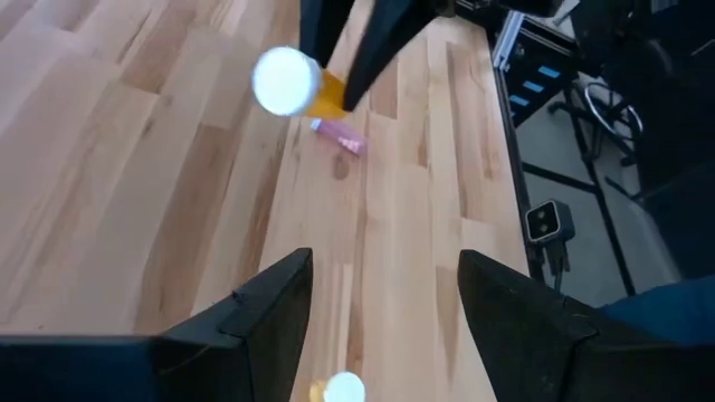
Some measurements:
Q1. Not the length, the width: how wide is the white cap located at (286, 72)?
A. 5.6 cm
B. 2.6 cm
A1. B. 2.6 cm

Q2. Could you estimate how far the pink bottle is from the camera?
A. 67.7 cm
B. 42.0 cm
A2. B. 42.0 cm

